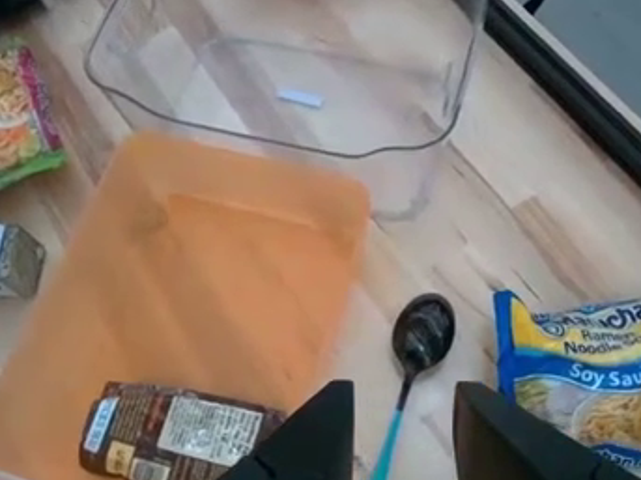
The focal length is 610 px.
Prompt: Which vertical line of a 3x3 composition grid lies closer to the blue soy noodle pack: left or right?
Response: right

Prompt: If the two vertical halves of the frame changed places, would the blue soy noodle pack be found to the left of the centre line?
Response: yes

